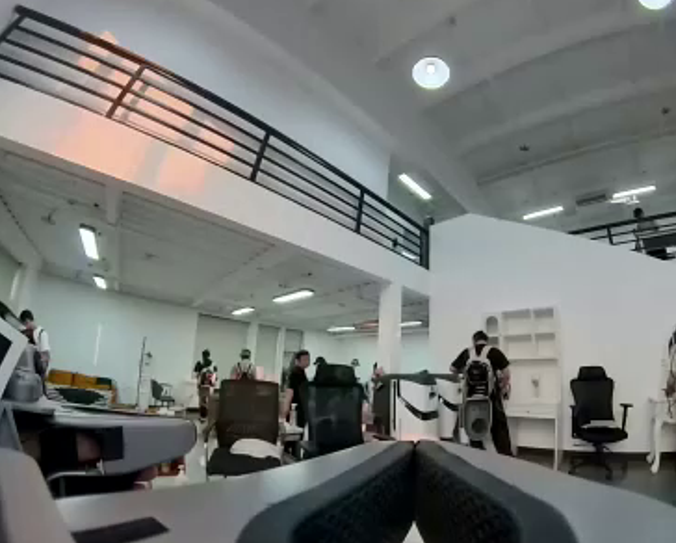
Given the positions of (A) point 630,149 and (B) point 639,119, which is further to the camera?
(A) point 630,149

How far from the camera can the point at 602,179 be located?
4873mm

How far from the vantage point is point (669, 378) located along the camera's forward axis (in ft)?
4.834

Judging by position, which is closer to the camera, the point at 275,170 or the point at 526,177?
the point at 275,170

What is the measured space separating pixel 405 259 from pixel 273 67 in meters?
3.385

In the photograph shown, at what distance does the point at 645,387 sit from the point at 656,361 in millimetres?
322

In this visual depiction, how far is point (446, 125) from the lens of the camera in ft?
17.680

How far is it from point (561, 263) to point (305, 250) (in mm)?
3167

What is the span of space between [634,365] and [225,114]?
541.4 centimetres

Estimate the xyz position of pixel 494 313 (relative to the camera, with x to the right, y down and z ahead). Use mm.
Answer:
(2020, 523, 3245)

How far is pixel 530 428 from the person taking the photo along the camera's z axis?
254.2 centimetres

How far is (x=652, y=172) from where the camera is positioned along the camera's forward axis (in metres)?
3.923

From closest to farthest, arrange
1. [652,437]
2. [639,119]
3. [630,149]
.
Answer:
[652,437]
[639,119]
[630,149]

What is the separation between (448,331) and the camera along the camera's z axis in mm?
3826

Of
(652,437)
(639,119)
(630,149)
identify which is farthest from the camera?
(630,149)

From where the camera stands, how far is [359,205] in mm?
4096

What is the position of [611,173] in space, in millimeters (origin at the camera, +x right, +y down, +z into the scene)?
(6286, -2630, 4611)

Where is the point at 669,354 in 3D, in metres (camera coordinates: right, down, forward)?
(3.413, 0.795, 1.575)

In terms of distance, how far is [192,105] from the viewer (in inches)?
111.03

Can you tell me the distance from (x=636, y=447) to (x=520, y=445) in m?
1.388

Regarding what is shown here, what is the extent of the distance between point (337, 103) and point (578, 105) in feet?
14.762

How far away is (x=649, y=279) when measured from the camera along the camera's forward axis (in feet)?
6.447

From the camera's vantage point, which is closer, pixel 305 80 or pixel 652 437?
pixel 652 437
